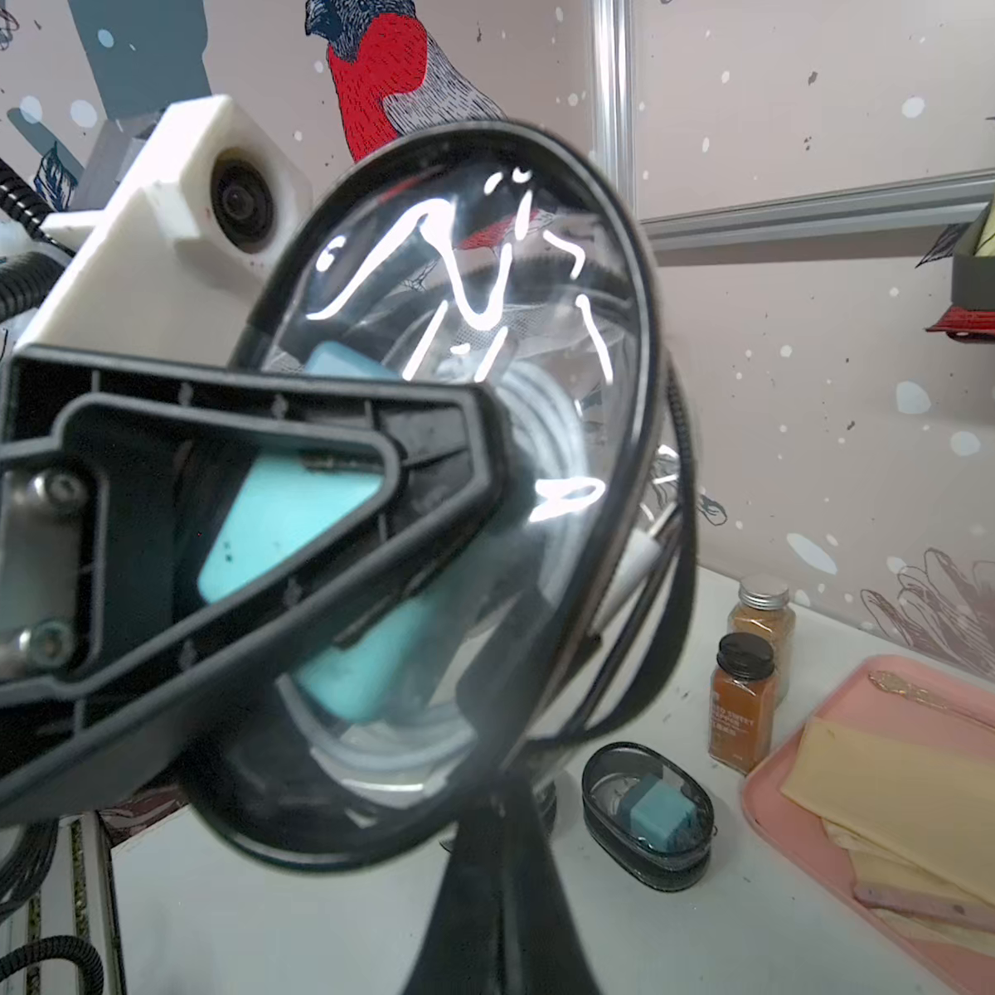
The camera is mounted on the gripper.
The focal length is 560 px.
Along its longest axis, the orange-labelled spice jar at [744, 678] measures 11 centimeters.
